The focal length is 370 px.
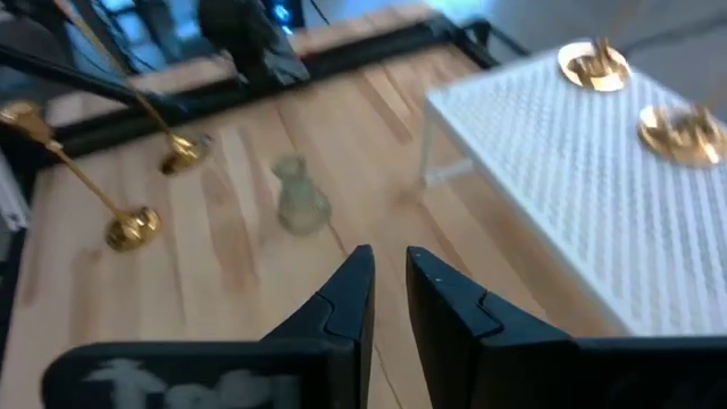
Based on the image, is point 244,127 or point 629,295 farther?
point 244,127

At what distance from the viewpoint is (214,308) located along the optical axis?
1.336ft

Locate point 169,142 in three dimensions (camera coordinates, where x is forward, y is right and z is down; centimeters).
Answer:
(57.1, -29.9, -9.0)

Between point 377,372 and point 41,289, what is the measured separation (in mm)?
411

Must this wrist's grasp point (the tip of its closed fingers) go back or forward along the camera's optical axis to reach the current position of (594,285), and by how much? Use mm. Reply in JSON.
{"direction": "forward", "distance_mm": 143}

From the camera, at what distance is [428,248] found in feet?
1.424

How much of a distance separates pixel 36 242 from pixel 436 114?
0.533 meters

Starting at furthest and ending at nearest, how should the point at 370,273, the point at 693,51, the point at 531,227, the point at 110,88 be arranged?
the point at 693,51 → the point at 110,88 → the point at 531,227 → the point at 370,273

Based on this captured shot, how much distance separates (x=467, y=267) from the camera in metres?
0.416

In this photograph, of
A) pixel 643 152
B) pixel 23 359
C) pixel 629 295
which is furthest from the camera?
pixel 23 359

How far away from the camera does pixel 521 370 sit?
0.155 ft

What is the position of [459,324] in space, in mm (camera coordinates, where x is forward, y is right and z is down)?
(64, 17, 21)

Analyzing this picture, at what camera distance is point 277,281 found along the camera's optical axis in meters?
0.422

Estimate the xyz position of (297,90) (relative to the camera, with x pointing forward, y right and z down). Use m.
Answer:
(0.639, -0.112, -0.191)

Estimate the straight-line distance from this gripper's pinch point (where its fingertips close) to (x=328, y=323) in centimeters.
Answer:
4.9

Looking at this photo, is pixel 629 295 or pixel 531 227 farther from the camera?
pixel 531 227

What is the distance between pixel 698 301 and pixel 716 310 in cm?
1.0

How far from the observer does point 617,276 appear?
25.5 centimetres

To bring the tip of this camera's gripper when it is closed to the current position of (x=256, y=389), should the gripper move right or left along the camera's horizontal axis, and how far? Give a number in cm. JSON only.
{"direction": "left", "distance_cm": 2.0}

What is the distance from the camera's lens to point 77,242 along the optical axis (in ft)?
1.555

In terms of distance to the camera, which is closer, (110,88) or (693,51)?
(110,88)

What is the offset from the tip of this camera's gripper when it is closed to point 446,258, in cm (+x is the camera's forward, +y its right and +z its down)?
(31.6, 8.8, 4.8)

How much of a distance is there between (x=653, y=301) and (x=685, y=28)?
2739 mm

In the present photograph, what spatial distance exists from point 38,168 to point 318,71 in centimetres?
46.3

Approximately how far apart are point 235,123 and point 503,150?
433 millimetres

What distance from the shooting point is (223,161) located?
54.5cm

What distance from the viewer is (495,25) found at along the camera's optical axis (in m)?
2.287
